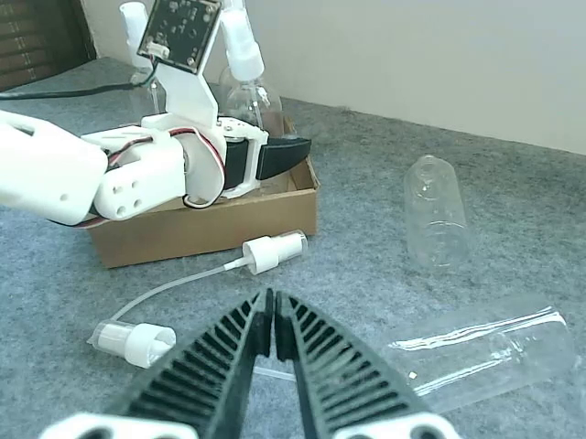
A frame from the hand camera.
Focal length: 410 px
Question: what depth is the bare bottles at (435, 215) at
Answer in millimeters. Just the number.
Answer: 316

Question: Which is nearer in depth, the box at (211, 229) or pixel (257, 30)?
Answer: box at (211, 229)

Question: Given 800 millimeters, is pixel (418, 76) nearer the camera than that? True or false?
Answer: true

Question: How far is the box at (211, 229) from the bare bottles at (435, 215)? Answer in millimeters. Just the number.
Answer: 168

